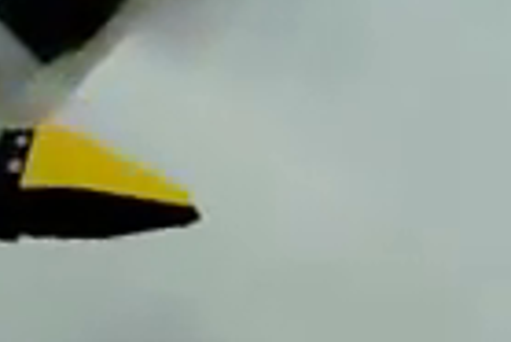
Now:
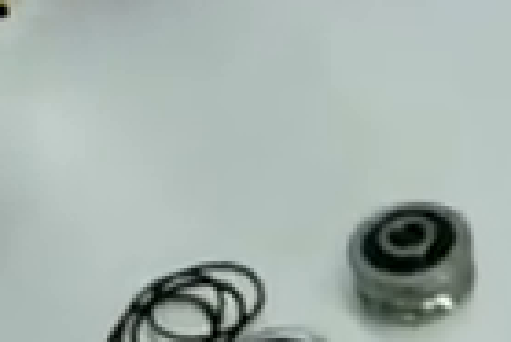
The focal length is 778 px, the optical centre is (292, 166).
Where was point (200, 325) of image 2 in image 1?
out of view
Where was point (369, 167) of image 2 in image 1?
out of view
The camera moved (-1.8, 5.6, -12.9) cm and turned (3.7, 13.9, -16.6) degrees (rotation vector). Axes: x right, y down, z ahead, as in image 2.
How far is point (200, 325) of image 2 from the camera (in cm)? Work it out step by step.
In image 1: out of view, so can't triangulate
Depth ≈ 27.2 cm
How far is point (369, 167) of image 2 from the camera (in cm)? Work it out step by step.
In image 1: out of view, so can't triangulate
Depth ≈ 32.3 cm
